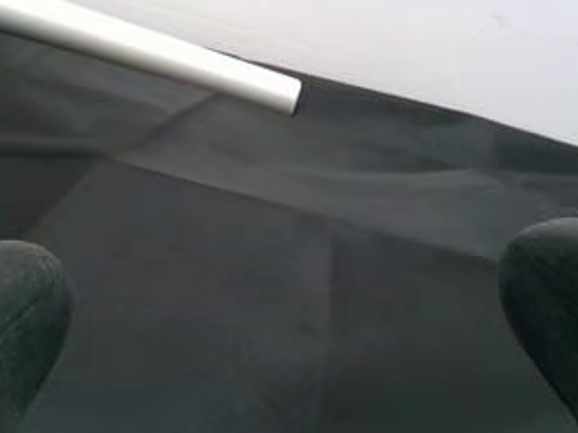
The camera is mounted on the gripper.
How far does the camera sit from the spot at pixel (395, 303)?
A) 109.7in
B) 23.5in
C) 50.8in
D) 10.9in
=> D)
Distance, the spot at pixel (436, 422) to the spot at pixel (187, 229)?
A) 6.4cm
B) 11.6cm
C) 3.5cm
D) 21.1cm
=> B)
